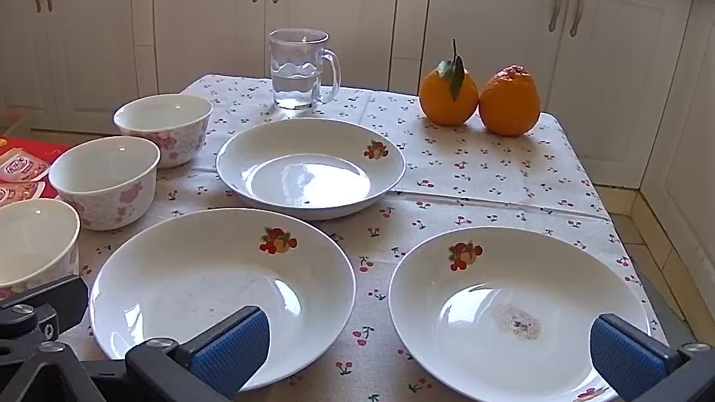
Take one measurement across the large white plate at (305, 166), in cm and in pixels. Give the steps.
Physical span ≈ 18.1 cm
Edge pixels: (217, 168), (405, 168)
Span in pixels = 405 - 217 = 188 px
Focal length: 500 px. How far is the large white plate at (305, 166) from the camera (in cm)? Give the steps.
Distance = focal length * physical span / span in pixels = 500 * 18.1 / 188 = 48.1 cm
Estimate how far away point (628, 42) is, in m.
1.317
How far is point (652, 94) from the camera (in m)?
1.399
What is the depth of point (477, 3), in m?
1.282
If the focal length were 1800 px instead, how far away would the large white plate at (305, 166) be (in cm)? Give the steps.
Distance = focal length * physical span / span in pixels = 1800 * 18.1 / 188 = 173.3 cm
